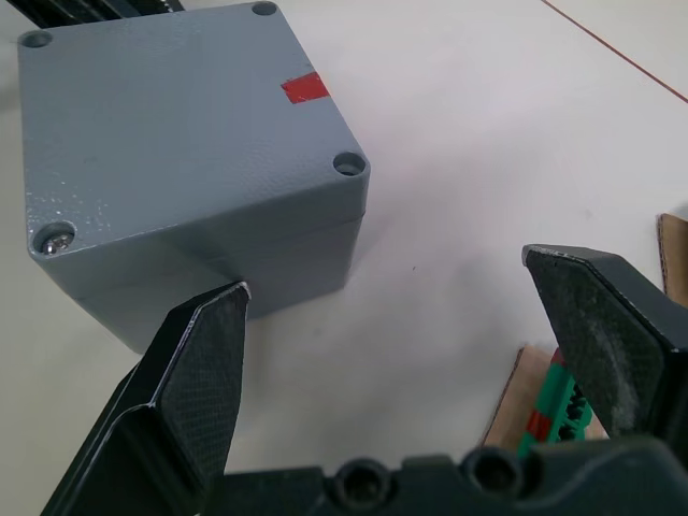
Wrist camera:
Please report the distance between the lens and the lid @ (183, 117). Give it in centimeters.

The lid @ (183, 117) sits about 10.1 cm away.

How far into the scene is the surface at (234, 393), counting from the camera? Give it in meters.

Roughly 0.089 m.

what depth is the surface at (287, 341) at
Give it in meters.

It's 0.135 m away.

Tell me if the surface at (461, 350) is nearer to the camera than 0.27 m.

Yes.

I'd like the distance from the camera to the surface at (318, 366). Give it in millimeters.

It's roughly 133 mm from the lens.

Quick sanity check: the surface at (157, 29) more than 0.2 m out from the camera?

No.

